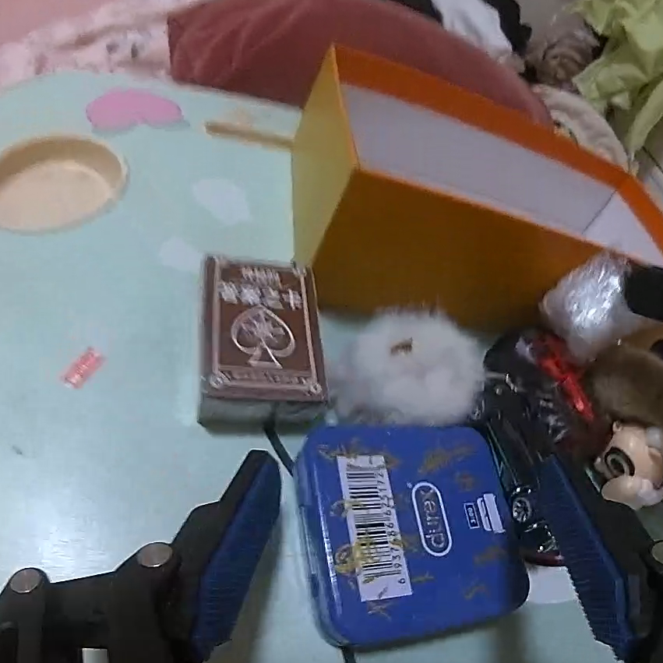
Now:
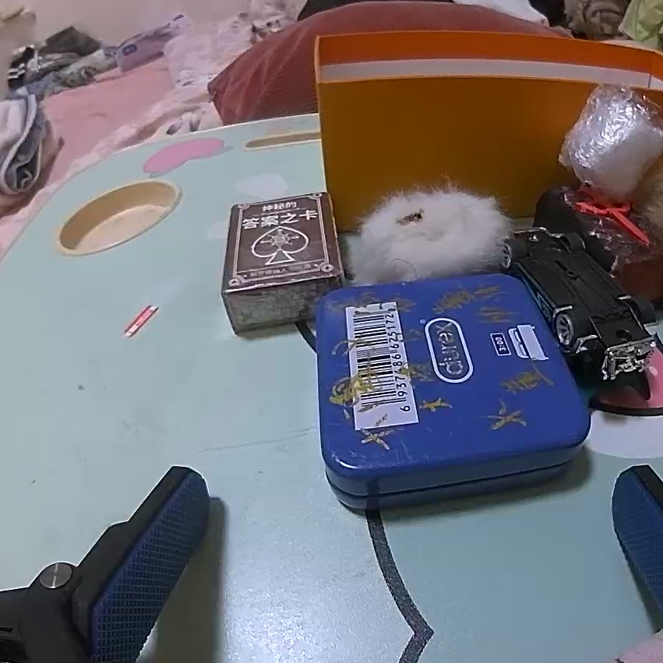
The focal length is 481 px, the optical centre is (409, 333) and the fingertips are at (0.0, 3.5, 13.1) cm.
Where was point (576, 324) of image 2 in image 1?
[532, 508]
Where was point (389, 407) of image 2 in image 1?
[388, 579]
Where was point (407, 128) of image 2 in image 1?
[415, 234]
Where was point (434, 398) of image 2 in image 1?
[423, 571]
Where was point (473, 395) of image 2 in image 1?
[452, 568]
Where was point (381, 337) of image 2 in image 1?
[374, 501]
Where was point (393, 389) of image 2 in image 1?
[390, 561]
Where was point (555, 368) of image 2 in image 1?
[509, 540]
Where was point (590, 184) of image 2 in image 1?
[555, 337]
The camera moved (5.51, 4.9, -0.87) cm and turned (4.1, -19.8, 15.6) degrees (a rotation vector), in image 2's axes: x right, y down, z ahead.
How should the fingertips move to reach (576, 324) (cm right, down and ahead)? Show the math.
Same point in image 1: (532, 508)
Lens distortion: significant, but it mostly cancels in the depth
Corrected for the turn = (532, 508) rotated by (-4.1, 19.8, -15.6) degrees = (803, 512)
Parallax in x = 803 − 576 = 227 px
Pixels from centre = 803 − 409 = 394 px
Depth = (focal length × move right − pixels from centre × move ahead) ÷ parallax = (481 × 5.51 − 394 × (-0.87)) ÷ 227 = (2650.31 − (-342.78)) ÷ 227 = 2993.09 ÷ 227 = 13.2 cm
Right of the camera ≈ 4.8 cm
Down from the camera ≈ -0.3 cm
From the fingertips = (right, down, depth) − fingertips = (4.8, -0.3, 13.2) − (0.0, 3.5, 13.1) = (4.8, -3.8, 0.1) cm
Is that point where the fingertips would close? no
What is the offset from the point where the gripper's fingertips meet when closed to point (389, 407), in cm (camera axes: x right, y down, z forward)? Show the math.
Same point in image 1: (388, 579)
Lens distortion: significant, but it mostly cancels in the depth
Corrected for the turn = (388, 579) rotated by (-4.1, 19.8, -15.6) degrees = (642, 616)
Parallax in x = 642 − 389 = 253 px
Pixels from centre = 642 − 409 = 233 px
Depth = (focal length × move right − pixels from centre × move ahead) ÷ parallax = (481 × 5.51 − 233 × (-0.87)) ÷ 253 = (2650.31 − (-202.71)) ÷ 253 = 2853.02 ÷ 253 = 11.3 cm
Right of the camera = (x − centre x) × depth ÷ focal length = (389 − 409) × 11.3 ÷ 481 = -0.5 cm
Down from the camera = (y − centre y) × depth ÷ focal length = (407 − 333) × 11.3 ÷ 481 = 1.7 cm
From the fingertips = (right, down, depth) − fingertips = (-0.5, 1.7, 11.3) − (0.0, 3.5, 13.1) = (-0.5, -1.8, -1.8) cm
Is that point where the fingertips would close? no
